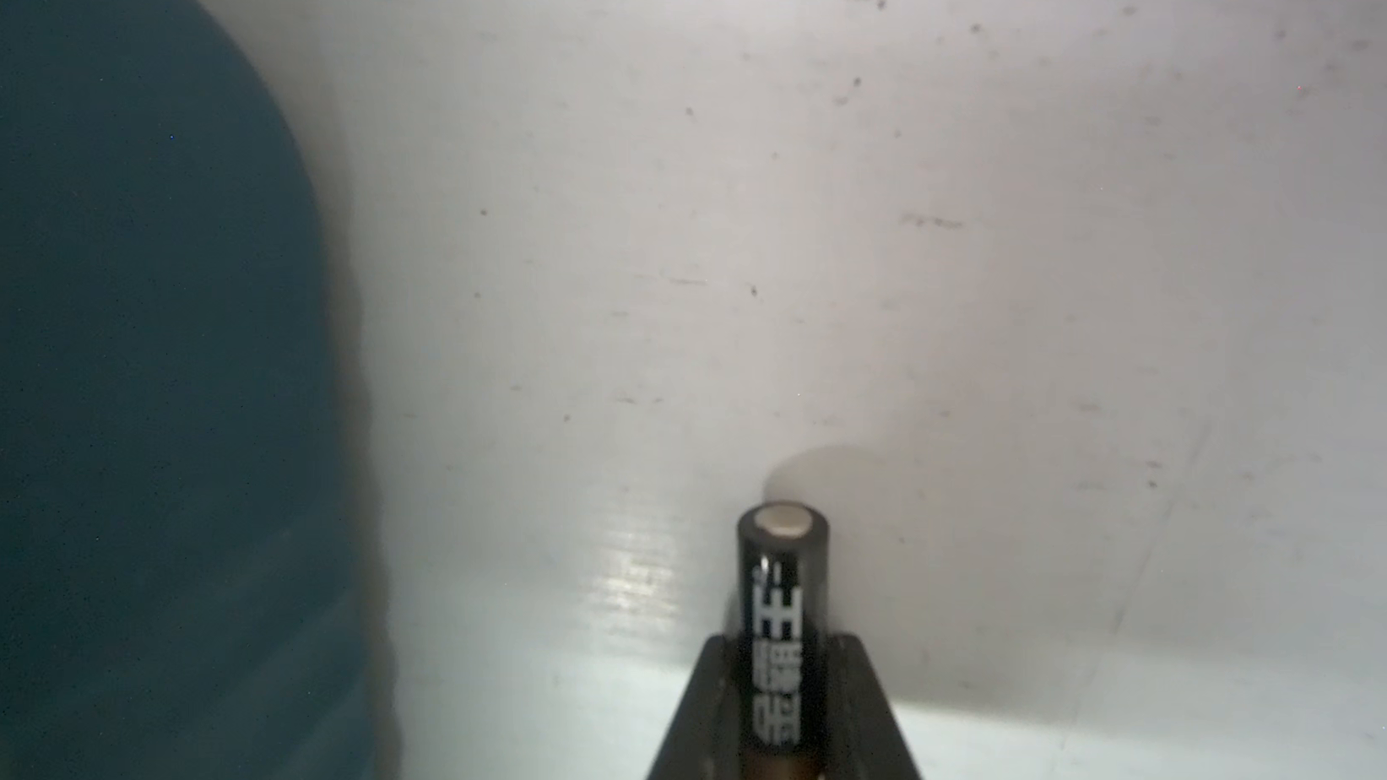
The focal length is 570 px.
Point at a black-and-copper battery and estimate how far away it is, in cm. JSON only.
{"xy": [779, 530], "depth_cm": 8.3}
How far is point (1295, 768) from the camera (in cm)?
9.2
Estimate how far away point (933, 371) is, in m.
0.084
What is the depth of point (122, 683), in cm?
5.5
